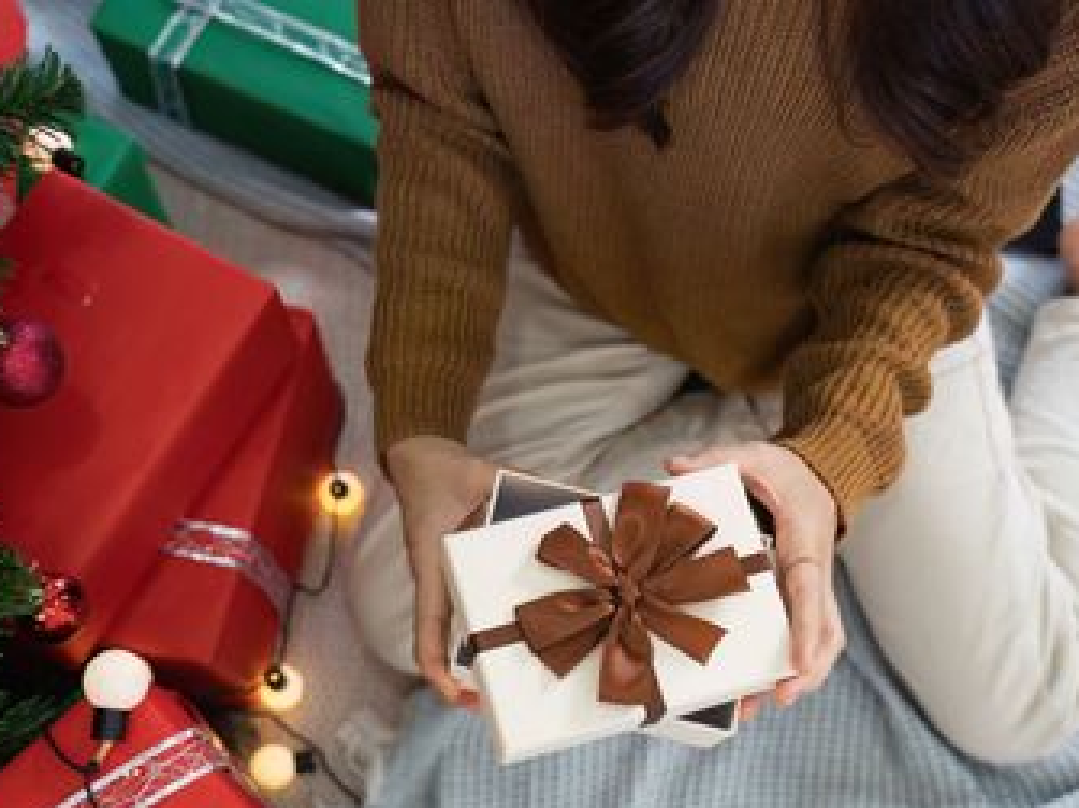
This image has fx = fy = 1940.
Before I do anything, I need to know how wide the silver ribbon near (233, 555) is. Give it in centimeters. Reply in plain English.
To grasp the silver ribbon near (233, 555), the gripper must open about 3.1 centimeters.
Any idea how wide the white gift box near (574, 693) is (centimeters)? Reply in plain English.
The estimated width of the white gift box near (574, 693) is 18.6 centimeters.
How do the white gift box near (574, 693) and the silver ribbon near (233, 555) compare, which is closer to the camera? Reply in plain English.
In this photo, of the white gift box near (574, 693) and the silver ribbon near (233, 555), the one closer to the camera is the white gift box.
